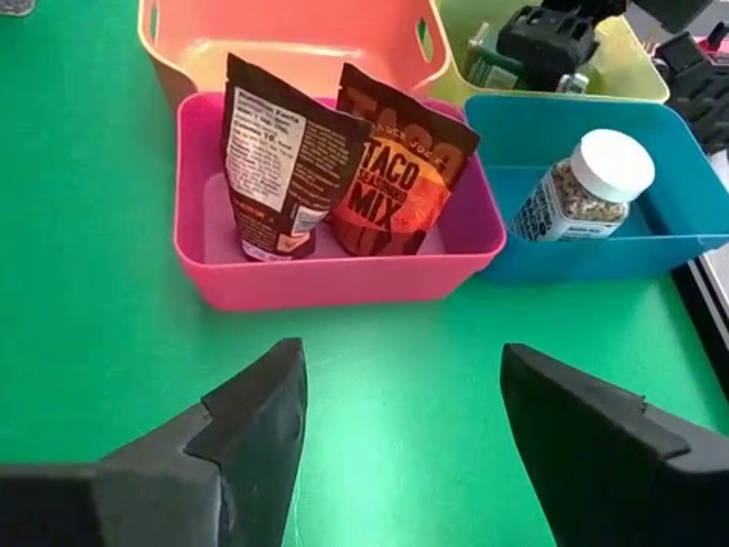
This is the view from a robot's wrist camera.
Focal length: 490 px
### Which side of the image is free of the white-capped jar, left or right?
left

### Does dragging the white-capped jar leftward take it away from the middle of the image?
no

